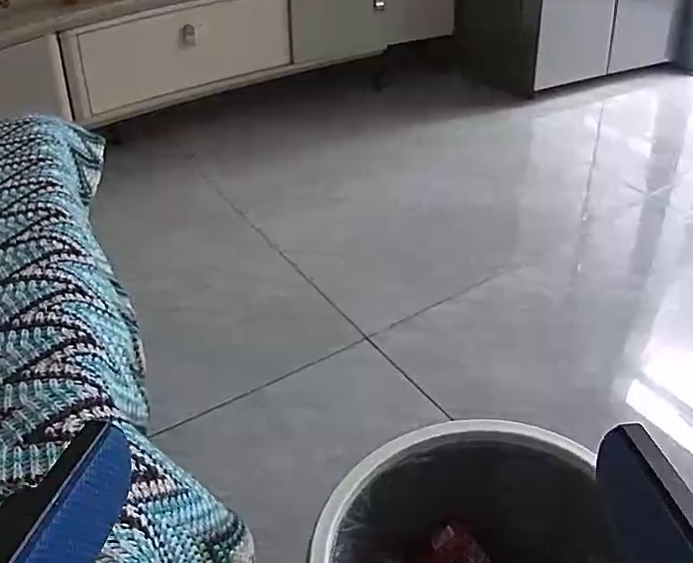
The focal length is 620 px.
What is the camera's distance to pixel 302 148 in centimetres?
148.7

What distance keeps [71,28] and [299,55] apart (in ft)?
2.045

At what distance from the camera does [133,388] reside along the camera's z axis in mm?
302

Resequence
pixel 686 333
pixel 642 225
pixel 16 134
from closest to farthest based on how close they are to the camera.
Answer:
1. pixel 16 134
2. pixel 686 333
3. pixel 642 225

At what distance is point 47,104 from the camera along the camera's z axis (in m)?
1.292

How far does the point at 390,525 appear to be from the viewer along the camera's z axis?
1.592ft

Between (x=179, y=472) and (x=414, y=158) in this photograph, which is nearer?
(x=179, y=472)

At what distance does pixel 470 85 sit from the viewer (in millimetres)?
1849

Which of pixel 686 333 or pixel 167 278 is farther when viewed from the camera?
pixel 167 278

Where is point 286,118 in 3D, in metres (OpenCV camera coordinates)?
(-0.166, -0.443, 1.639)

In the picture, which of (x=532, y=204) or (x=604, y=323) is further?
(x=532, y=204)

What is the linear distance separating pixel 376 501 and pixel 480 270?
68.1 centimetres

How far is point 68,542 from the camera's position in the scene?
0.086 meters

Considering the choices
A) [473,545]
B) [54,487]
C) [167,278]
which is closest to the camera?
[54,487]

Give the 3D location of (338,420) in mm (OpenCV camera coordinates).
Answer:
(-12, 187, 816)

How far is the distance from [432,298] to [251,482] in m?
0.442

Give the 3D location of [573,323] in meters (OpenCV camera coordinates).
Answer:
(0.369, 0.071, 0.958)

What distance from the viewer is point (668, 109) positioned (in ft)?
5.789

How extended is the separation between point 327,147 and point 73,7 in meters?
0.722

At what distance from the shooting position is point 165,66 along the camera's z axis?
55.58 inches

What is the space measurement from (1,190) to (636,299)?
977mm

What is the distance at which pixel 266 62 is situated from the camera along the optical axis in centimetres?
155.5

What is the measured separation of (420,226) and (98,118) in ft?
2.710
